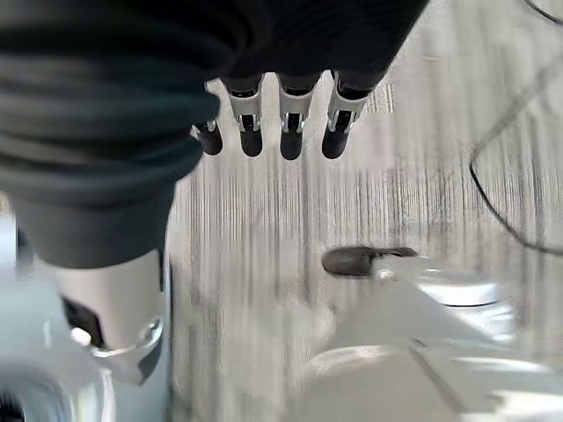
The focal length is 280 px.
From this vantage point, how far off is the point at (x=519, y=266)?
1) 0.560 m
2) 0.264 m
1
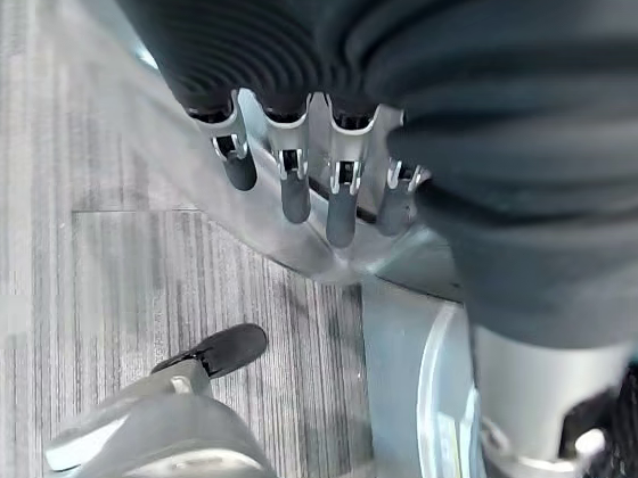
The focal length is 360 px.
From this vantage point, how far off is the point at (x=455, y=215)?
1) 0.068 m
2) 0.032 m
1
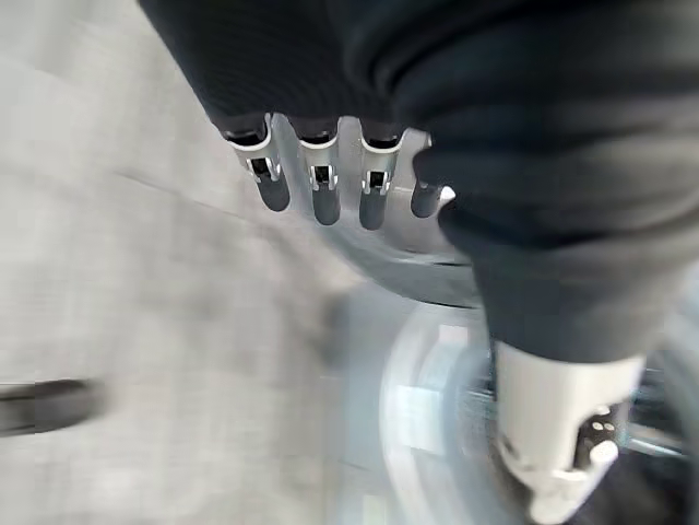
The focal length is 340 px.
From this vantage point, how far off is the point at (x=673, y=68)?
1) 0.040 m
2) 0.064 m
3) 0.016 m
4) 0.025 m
1
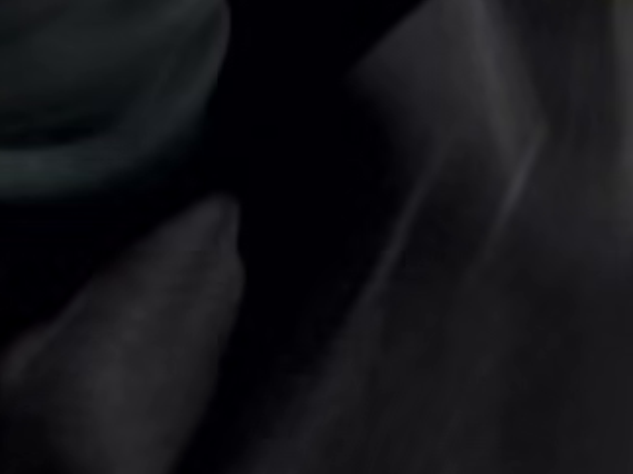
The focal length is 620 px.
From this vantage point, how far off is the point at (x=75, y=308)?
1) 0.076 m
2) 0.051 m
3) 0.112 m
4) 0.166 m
1
